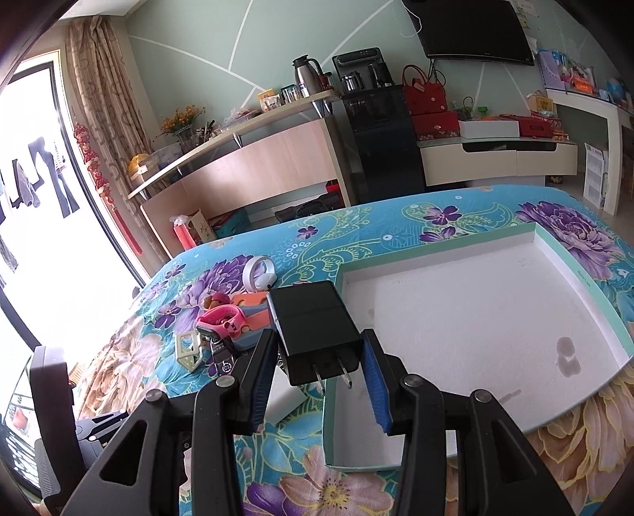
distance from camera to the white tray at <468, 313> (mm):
211
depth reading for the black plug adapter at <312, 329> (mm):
117
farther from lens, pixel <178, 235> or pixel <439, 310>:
pixel <178, 235>
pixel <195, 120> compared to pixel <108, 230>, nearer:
pixel <108, 230>
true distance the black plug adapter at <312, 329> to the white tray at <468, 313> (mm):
183
